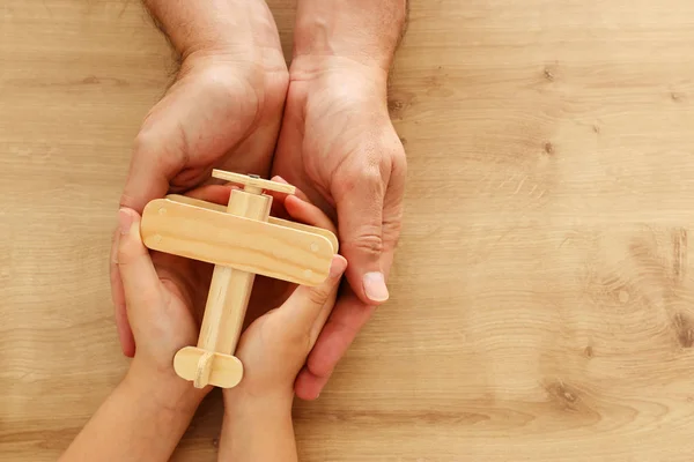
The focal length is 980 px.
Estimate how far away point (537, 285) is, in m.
0.588
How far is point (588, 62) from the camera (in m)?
0.621
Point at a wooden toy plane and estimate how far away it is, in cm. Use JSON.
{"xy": [234, 262], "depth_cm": 49.4}
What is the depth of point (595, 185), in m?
0.603
